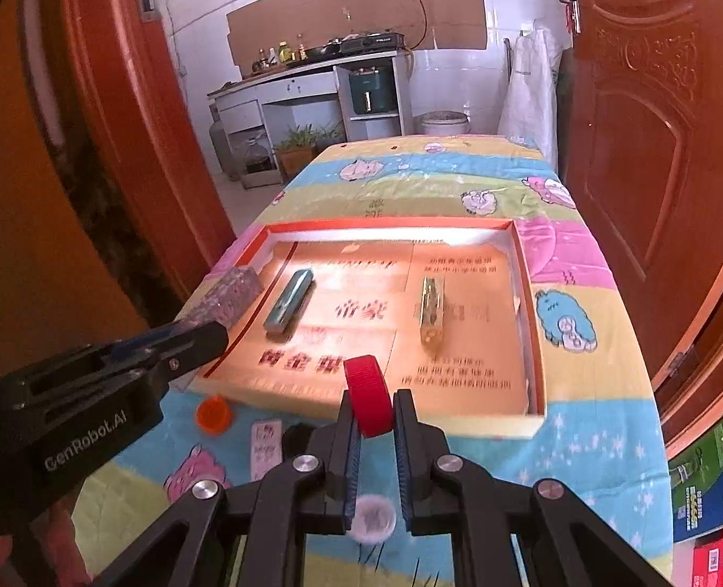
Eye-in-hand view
Determine the distance from the surface at column 595, row 401 to the surface at column 468, row 378.

From the surface at column 595, row 401 to the surface at column 468, row 378 it is 10.4 centimetres.

Need to know the nearer one: the surface at column 595, row 401 or the surface at column 369, row 81.

Comparing how far the surface at column 595, row 401 and the surface at column 369, row 81 are from the camera, the nearer is the surface at column 595, row 401.

Guess how far the surface at column 630, row 476 is from the lens.

By my estimate, the surface at column 630, row 476 is 13.9 centimetres from the camera.

What depth does the camera see the surface at column 372, row 94 at?

The surface at column 372, row 94 appears at a camera distance of 161.6 centimetres.

Give the 3D distance separating the surface at column 372, row 94 and the surface at column 369, row 81.

The segment joining the surface at column 372, row 94 and the surface at column 369, row 81 has a length of 8.1 centimetres.

Tell me which of the surface at column 468, row 378 and the surface at column 235, row 181 is more distant from the lens.

Of the surface at column 468, row 378 and the surface at column 235, row 181, the one farther from the camera is the surface at column 235, row 181.

The surface at column 540, row 209 — depth?

The picture puts the surface at column 540, row 209 at a depth of 38.3 centimetres.

